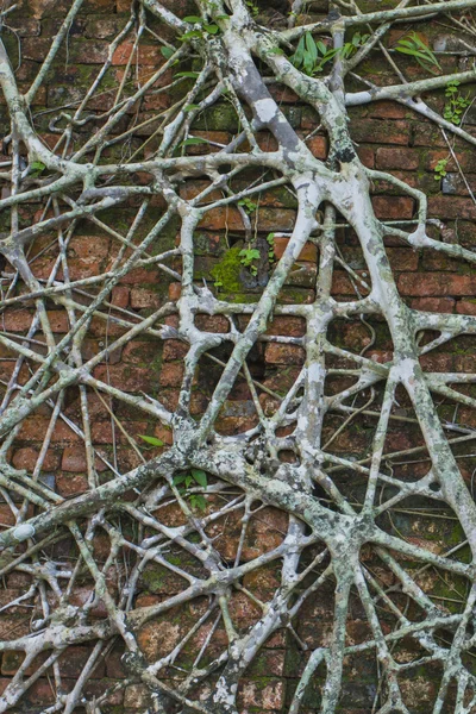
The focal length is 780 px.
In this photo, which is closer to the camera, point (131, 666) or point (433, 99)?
point (131, 666)

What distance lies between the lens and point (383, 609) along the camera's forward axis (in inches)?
91.4

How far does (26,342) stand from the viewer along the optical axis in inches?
101

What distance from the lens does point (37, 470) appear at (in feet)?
7.99

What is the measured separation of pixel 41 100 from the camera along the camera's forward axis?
2.73m

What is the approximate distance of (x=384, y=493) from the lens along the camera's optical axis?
2432mm

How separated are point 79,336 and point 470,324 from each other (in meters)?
1.24

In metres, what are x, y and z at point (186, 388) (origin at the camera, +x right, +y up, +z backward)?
(-0.16, -0.10, -2.38)

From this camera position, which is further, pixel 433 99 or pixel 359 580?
pixel 433 99

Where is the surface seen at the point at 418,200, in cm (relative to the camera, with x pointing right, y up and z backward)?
(59, 51, -254)

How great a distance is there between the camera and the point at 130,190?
8.36 feet

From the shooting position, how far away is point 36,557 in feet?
7.91

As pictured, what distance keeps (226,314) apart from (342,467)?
1.93ft

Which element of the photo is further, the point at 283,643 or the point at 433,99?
the point at 433,99

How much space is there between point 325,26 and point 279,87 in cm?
26

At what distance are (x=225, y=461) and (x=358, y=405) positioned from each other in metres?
0.47

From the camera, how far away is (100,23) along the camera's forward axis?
275cm

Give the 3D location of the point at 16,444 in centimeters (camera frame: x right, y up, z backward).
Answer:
(-72, -28, -253)

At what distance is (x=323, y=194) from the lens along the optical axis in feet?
8.16

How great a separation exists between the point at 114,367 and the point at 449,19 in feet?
5.44

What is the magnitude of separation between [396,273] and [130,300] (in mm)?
880
